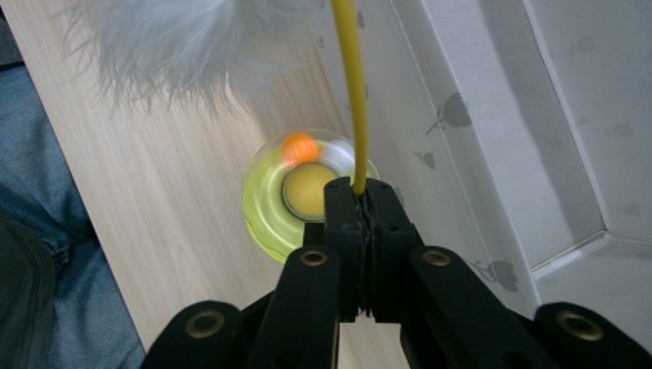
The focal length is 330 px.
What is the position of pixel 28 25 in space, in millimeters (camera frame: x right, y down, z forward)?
(-280, -152, 314)

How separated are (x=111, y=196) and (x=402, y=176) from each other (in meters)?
0.27

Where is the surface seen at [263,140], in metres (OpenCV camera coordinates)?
(-0.064, -0.047, 0.349)

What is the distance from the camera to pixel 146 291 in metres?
0.32

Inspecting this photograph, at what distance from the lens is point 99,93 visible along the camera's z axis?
0.32 meters

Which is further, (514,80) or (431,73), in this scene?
(514,80)

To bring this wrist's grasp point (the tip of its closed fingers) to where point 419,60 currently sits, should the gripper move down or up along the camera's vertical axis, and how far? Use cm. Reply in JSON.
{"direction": "up", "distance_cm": 7.9}

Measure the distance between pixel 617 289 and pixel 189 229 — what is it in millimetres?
422

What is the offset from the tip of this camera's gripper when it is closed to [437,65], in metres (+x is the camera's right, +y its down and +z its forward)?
(0.051, -0.072, 0.065)

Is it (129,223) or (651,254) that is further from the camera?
(651,254)

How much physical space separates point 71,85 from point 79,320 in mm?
234

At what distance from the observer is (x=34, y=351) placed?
31.2cm

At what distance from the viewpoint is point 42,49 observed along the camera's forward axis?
1.035 feet

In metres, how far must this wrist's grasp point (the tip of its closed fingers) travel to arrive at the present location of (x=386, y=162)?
0.17

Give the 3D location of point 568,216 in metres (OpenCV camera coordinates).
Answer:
(0.296, 0.037, 0.402)

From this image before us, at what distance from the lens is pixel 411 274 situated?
0.07 metres

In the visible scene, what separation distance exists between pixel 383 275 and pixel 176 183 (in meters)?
0.30

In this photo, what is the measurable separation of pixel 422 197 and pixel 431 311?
185mm

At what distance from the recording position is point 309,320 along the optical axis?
0.06 metres

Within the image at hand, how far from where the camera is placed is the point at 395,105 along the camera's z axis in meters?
0.23

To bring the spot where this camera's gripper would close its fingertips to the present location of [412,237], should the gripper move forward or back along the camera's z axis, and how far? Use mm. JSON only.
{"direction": "back", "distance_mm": 32}

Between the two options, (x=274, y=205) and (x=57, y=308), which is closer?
(x=274, y=205)

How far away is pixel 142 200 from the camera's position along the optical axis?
0.33 m

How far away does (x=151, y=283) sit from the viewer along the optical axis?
323 millimetres

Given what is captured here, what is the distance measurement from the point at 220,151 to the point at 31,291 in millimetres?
216

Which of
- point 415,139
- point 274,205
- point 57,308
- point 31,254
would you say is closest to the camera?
point 274,205

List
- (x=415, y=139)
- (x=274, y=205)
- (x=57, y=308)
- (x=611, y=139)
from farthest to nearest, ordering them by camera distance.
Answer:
(x=611, y=139) > (x=57, y=308) > (x=415, y=139) > (x=274, y=205)
